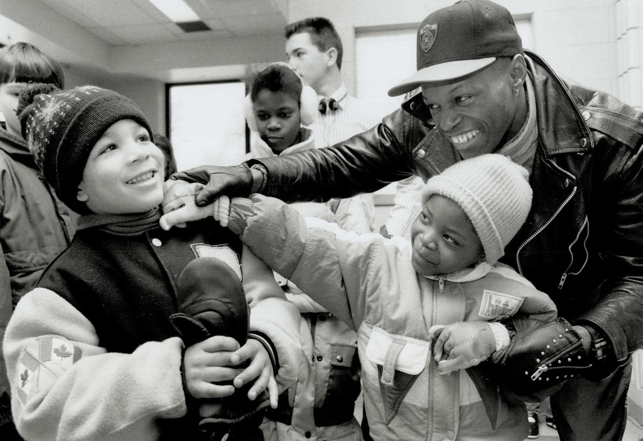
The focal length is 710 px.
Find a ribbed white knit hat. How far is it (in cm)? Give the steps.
Location: (487, 197)
Endpoints: (455, 163), (517, 232)
Size in pixels = √((517 - 455)² + (232 - 163)²) = 93 px
True size ≈ 17.4 cm
Distance = focal length · true size / size in pixels = 710 · 17.4 / 93 = 132.8 cm
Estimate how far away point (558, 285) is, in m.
1.465
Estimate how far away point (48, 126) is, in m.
1.196
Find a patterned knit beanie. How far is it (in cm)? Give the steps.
Location: (70, 131)
Endpoints: (43, 173), (98, 87)
Size in pixels = √((98 - 43)² + (173 - 87)²) = 102 px
True size ≈ 17.4 cm
Distance = focal length · true size / size in pixels = 710 · 17.4 / 102 = 121.1 cm
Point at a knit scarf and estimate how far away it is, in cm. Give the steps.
Location: (524, 135)
Endpoints: (519, 163), (528, 75)
Size in pixels = √((528 - 519)² + (163 - 75)²) = 88 px
True size ≈ 18.2 cm
Distance = focal length · true size / size in pixels = 710 · 18.2 / 88 = 146.8 cm
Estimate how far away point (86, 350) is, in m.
1.145
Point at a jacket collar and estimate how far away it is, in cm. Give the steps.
Location: (548, 116)
Endpoints: (404, 110), (578, 111)
Size in pixels = √((578 - 404)² + (111 - 110)²) = 174 px
True size ≈ 35.6 cm
Distance = focal length · true size / size in pixels = 710 · 35.6 / 174 = 145.3 cm
